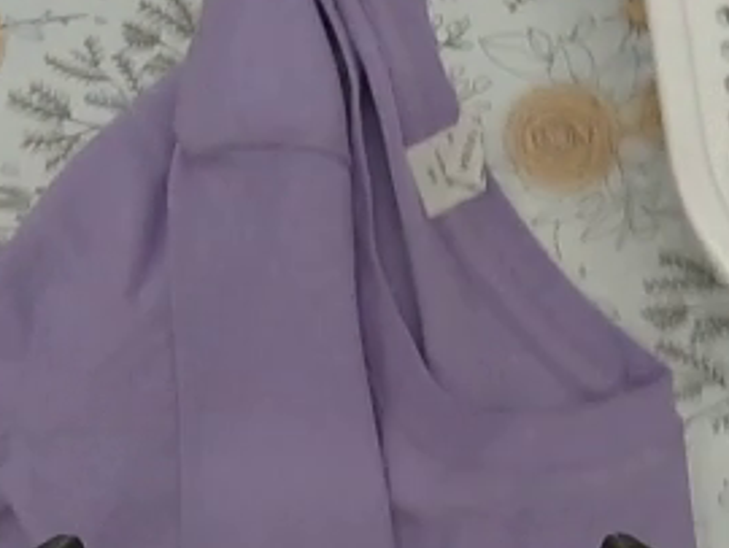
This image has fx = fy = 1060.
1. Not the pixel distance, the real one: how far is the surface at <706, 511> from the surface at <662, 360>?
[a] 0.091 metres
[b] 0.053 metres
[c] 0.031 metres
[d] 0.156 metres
b
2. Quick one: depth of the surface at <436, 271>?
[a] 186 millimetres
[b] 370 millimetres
b
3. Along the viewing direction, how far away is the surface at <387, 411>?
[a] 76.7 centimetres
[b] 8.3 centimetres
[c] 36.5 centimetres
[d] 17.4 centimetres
c
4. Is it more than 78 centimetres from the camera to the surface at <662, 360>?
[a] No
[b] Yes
a
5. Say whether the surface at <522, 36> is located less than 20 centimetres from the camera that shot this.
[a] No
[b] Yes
a
